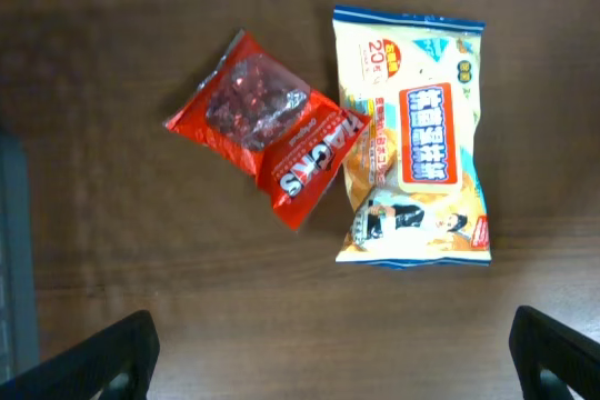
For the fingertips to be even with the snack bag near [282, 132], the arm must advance 234mm.
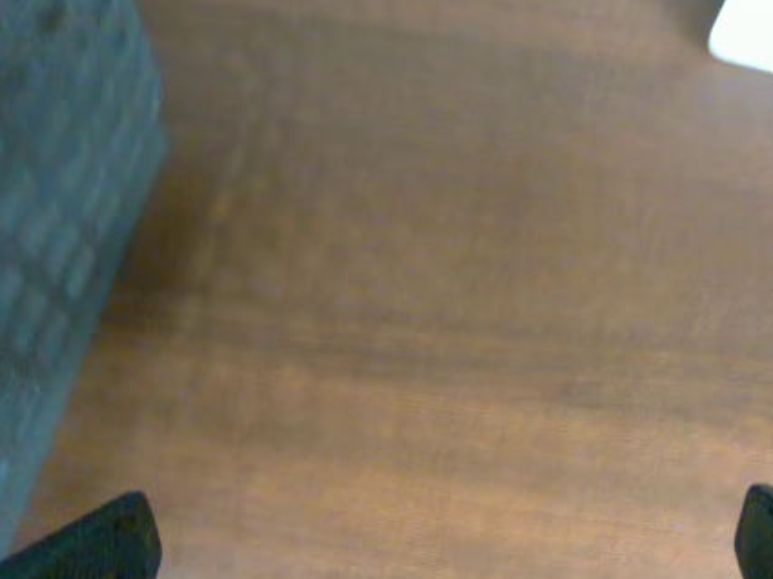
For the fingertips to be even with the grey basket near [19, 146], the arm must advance 168mm.
